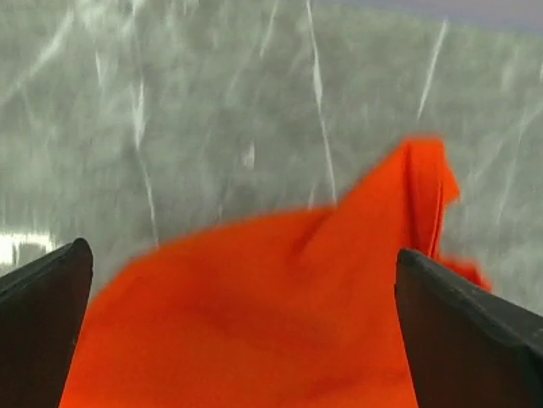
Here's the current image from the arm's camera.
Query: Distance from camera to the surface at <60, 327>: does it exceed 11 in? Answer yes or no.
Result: No
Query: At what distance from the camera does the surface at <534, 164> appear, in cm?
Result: Estimated at 34.0 cm.
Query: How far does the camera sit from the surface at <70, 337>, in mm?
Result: Estimated at 135 mm.
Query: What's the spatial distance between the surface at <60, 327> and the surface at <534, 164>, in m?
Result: Around 0.311 m.
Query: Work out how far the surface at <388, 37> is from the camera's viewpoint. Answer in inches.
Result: Approximately 12.2 in.
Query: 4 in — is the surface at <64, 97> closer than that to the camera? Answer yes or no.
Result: No
